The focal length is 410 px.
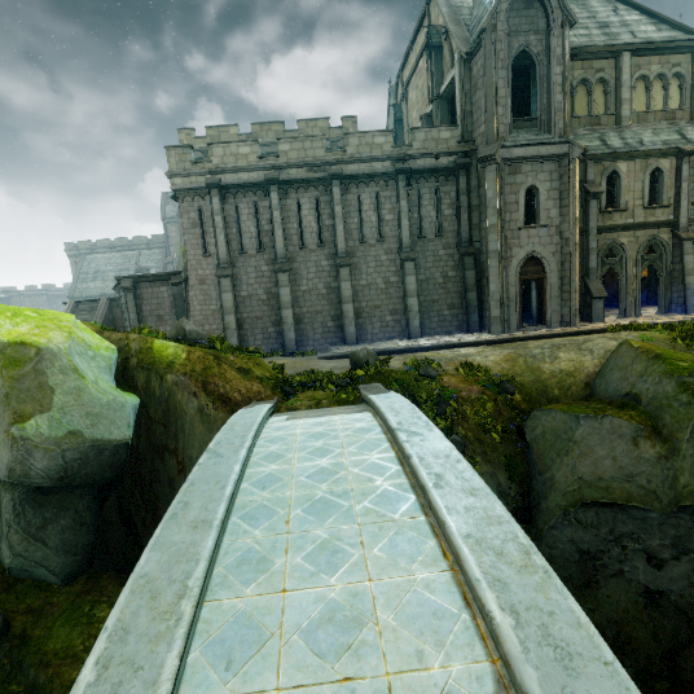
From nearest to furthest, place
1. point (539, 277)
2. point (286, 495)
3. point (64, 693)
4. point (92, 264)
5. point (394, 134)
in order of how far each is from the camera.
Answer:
point (286, 495) → point (64, 693) → point (539, 277) → point (394, 134) → point (92, 264)

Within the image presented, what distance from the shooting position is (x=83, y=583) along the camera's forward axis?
33.5 feet

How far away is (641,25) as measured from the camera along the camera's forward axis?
23276mm

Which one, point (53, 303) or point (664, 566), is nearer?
point (664, 566)

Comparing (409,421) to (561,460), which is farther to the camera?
(561,460)

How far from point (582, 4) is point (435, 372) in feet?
80.9

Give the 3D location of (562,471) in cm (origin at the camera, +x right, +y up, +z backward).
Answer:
(620, -362, -1200)

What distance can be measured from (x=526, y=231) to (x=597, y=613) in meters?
16.3

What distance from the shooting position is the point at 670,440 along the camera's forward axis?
10848mm

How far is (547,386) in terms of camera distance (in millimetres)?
15021

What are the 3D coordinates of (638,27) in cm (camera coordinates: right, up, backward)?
(1569, 1716, -2316)

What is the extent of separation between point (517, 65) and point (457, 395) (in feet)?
61.8

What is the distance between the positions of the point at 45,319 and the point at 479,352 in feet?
49.2

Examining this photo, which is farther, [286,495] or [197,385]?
[197,385]

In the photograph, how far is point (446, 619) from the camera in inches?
141

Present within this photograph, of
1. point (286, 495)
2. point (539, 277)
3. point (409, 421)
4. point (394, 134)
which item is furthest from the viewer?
point (394, 134)

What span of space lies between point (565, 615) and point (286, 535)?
2907mm

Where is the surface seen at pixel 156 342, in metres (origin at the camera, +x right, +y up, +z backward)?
(-5.51, 0.12, -11.80)

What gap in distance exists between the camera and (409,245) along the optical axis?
22.3 meters

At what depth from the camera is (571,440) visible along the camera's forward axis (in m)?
12.1

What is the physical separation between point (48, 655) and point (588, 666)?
1083 centimetres

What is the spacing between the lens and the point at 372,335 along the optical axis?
74.4ft

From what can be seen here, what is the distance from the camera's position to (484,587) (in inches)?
137
